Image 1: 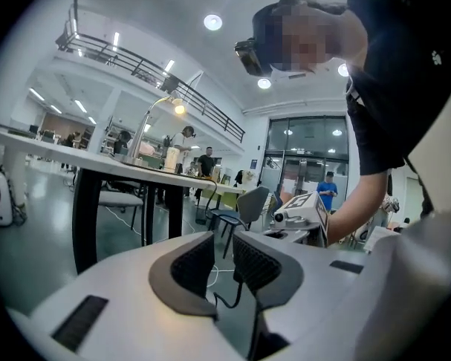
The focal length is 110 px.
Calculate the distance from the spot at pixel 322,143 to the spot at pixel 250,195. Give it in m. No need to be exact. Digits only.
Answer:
4.6
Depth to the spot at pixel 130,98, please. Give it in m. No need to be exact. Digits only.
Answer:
2.0
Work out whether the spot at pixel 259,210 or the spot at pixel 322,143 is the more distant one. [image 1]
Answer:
spot at pixel 322,143
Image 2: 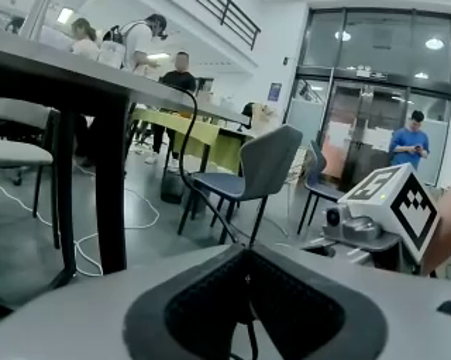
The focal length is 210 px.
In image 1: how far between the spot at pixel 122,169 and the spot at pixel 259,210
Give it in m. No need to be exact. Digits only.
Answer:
1.2
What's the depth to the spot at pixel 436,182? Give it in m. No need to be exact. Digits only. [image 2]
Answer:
3.0
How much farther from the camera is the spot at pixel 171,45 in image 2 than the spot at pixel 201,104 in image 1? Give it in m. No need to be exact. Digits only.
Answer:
0.6
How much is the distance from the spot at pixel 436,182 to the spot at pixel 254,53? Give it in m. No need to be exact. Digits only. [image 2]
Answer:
5.1
